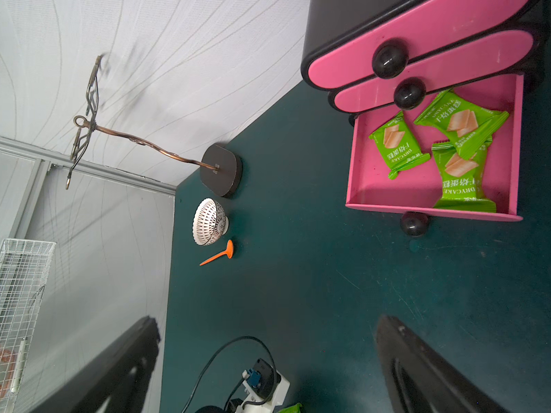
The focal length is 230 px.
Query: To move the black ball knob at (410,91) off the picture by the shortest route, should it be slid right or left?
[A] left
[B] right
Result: [B] right
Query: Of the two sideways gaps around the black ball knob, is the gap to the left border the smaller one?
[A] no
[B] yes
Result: [A] no
